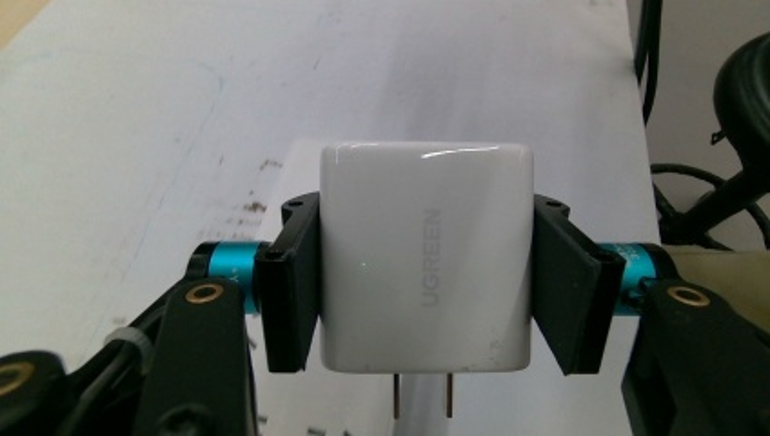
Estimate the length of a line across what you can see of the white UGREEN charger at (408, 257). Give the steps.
Physical size ≈ 4.1 cm
Edge pixels: (324, 257), (529, 257)
Apparent size = 529 - 324 = 205 px
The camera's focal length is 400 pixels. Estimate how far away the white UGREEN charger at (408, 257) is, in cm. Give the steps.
Depth = focal length × physical size / apparent size = 400 × 4.1 / 205 = 8.0 cm
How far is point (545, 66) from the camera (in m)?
0.294
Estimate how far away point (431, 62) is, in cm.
30.0
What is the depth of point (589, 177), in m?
0.247
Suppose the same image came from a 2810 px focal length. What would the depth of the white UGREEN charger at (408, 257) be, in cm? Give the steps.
Depth = focal length × physical size / apparent size = 2810 × 4.1 / 205 = 56.2 cm
